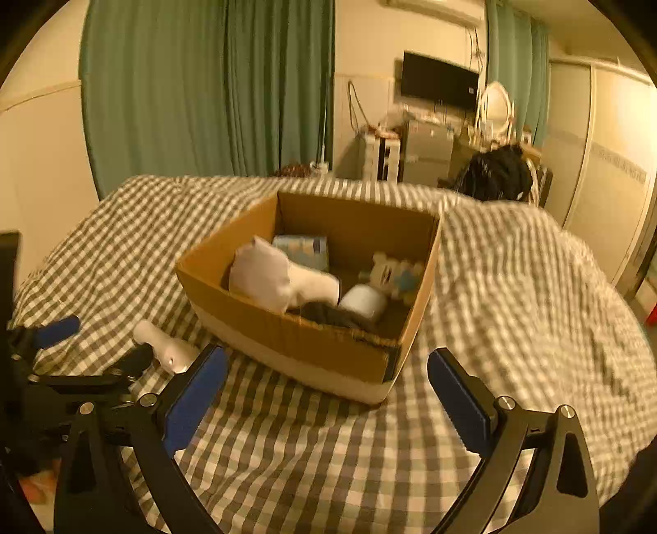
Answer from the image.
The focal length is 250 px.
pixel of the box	(304, 345)
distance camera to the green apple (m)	not in view
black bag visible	yes
